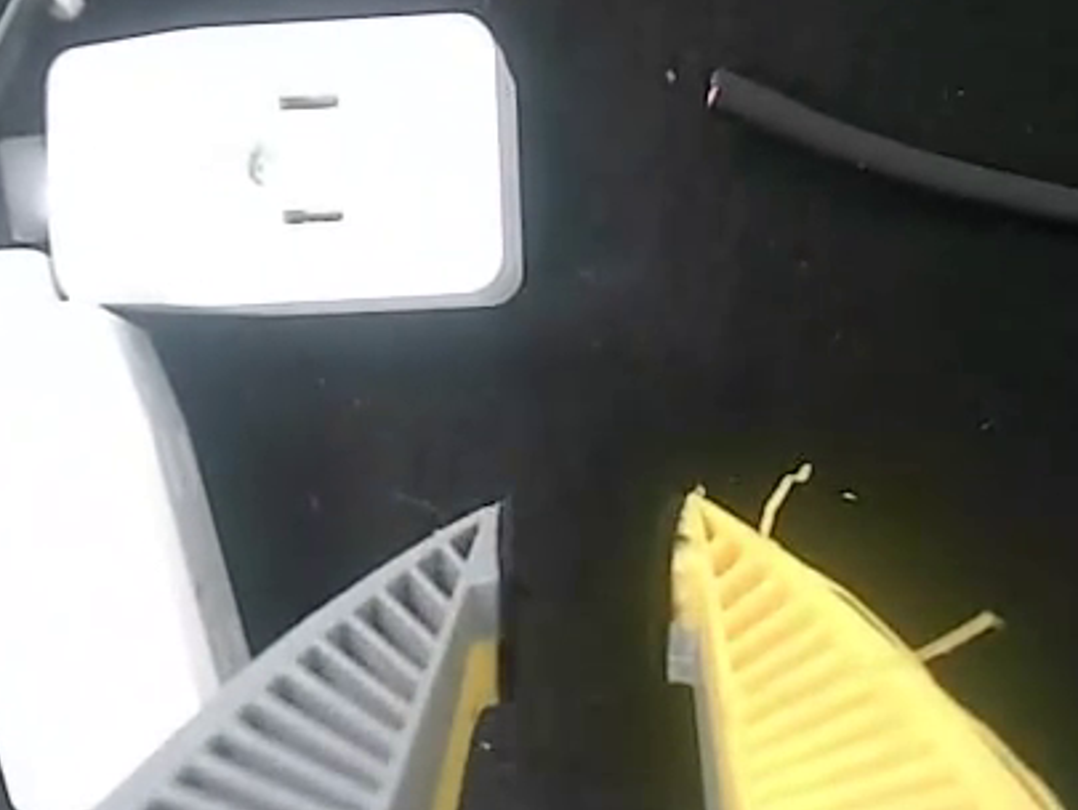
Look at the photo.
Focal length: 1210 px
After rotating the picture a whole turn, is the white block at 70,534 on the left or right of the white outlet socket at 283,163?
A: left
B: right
A
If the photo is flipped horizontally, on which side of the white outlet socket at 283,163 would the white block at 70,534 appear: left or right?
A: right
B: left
A
